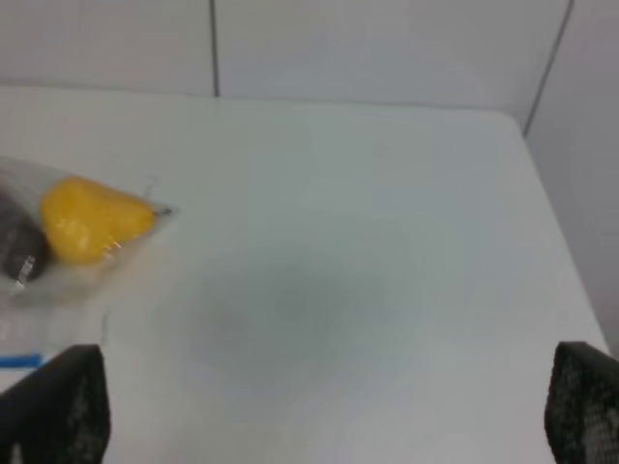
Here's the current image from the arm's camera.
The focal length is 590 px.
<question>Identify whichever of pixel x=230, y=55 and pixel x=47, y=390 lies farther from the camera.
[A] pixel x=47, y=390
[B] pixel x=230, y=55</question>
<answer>B</answer>
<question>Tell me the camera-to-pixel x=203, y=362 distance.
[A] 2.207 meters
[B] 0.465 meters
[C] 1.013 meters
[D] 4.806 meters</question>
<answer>B</answer>
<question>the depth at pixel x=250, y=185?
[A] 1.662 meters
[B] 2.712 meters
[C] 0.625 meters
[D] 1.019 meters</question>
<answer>C</answer>
